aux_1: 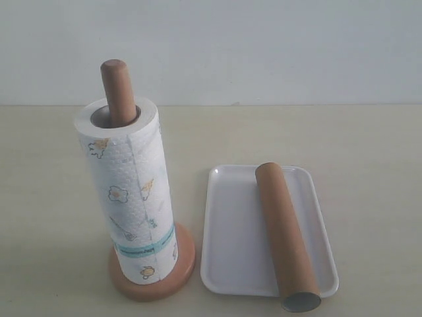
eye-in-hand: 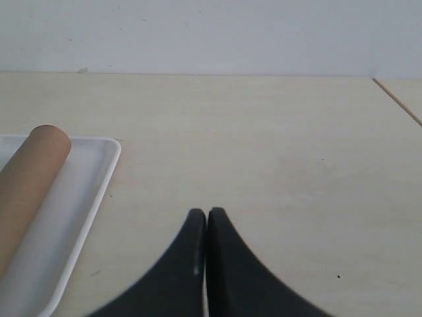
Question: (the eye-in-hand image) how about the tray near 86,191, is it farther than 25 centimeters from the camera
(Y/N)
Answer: Y

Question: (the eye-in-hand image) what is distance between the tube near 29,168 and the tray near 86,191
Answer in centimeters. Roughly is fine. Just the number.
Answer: 7

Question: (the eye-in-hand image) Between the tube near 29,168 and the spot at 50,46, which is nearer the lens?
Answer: tube near 29,168

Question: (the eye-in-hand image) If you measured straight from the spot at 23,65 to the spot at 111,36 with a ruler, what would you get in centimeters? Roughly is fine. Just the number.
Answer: 19

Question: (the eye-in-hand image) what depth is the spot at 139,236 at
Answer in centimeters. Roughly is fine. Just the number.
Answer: 33

